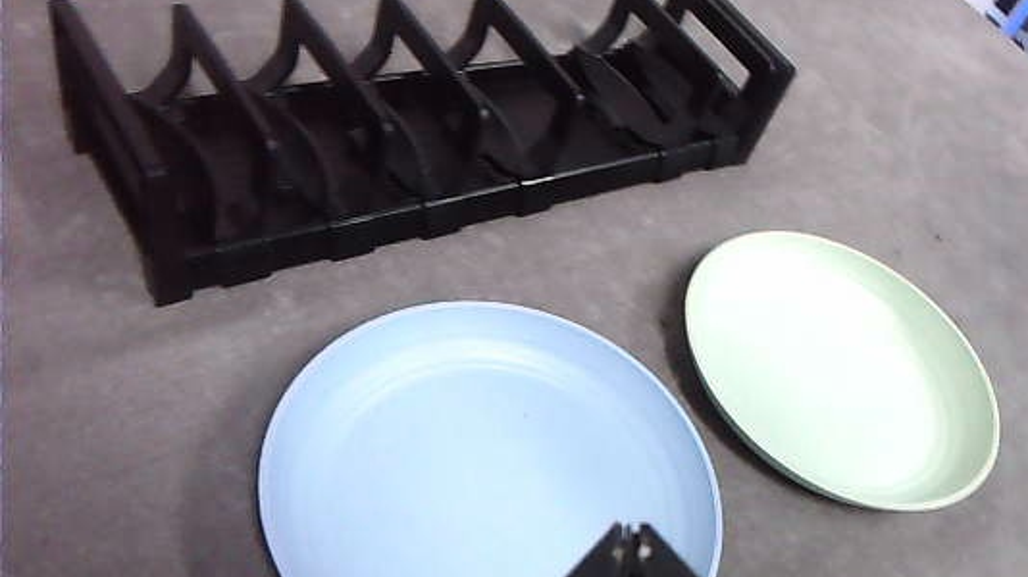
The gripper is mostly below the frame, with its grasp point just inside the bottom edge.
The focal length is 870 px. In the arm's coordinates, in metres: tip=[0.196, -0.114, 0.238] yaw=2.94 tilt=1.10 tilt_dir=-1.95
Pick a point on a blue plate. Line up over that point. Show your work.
Blue plate: at (484, 474)
Spot straight below the gripper: below the picture
Gap right in the picture ≈ 0.003 m
Gap up in the picture ≈ 0.162 m
Picture right, in the arm's axes = (cos(yaw), sin(yaw)) = (cos(2.94), sin(2.94)) = (-0.980, 0.200)
Picture up, in the arm's axes = (-sin(yaw), cos(yaw)) = (-0.200, -0.980)
Move = gap right · picture right + gap up · picture up = 0.003 · (-0.980, 0.200) + 0.162 · (-0.200, -0.980) = (-0.035, -0.158) m
New position = tip + move = (0.196, -0.114) + (-0.035, -0.158) = (0.161, -0.272) m
Distance to move = √((-0.035)² + (-0.158)²) = 0.162 m
Lined up already (within 0.02 m)? 0.162 ≥ 0.02, so no
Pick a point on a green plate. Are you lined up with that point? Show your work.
Green plate: at (838, 364)
Spot straight below the gripper: below the picture
Gap right in the picture ≈ 0.209 m
Gap up in the picture ≈ 0.290 m
Picture right, in the arm's axes = (cos(yaw), sin(yaw)) = (cos(2.94), sin(2.94)) = (-0.980, 0.200)
Picture up, in the arm's axes = (-sin(yaw), cos(yaw)) = (-0.200, -0.980)
Move = gap right · picture right + gap up · picture up = 0.209 · (-0.980, 0.200) + 0.290 · (-0.200, -0.980) = (-0.263, -0.242) m
New position = tip + move = (0.196, -0.114) + (-0.263, -0.242) = (-0.067, -0.356) m
Distance to move = √((-0.263)² + (-0.242)²) = 0.357 m
Lined up (within 0.02 m)? 0.357 ≥ 0.02, so no
